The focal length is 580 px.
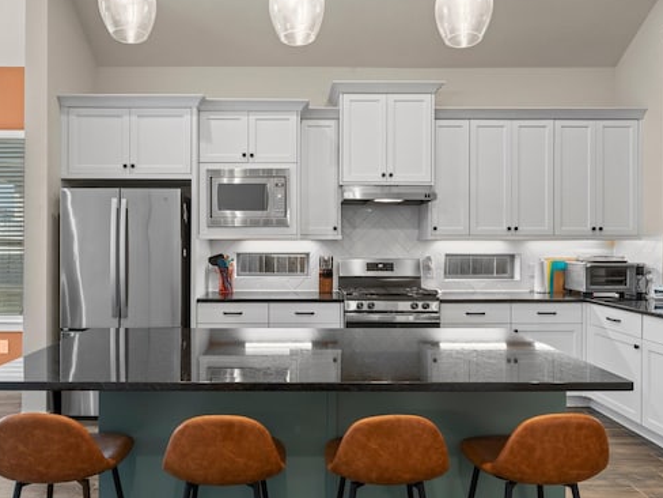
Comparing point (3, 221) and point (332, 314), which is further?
point (3, 221)

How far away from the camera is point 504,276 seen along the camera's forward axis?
524 cm

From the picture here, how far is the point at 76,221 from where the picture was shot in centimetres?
418

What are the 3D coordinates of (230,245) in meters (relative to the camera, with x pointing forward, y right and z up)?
(5.05, -0.90, 0.03)

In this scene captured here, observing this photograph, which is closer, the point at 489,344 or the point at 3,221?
the point at 489,344

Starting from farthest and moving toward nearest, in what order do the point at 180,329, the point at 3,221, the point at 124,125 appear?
the point at 3,221, the point at 124,125, the point at 180,329

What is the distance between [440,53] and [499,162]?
1.09 m

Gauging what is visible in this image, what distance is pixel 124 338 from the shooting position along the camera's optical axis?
2589 millimetres

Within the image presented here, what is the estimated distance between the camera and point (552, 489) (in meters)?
2.35

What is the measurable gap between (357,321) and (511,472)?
8.46ft

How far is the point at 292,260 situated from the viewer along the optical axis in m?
5.11

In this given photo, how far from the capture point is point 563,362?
2213mm

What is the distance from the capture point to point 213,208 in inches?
180

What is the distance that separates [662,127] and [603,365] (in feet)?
6.23

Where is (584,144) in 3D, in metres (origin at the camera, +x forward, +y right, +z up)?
(4.89, 2.09, 0.86)

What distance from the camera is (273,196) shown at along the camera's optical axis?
463 cm

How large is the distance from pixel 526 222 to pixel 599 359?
3.96 ft

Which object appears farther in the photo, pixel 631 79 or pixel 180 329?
pixel 631 79

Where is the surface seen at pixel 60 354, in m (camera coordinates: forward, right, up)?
(2.20, -1.06, -0.41)

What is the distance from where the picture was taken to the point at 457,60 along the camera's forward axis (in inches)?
201

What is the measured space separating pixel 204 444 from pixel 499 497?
1244mm

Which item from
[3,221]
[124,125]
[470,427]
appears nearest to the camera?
[470,427]

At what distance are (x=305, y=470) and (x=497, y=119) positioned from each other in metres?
3.54
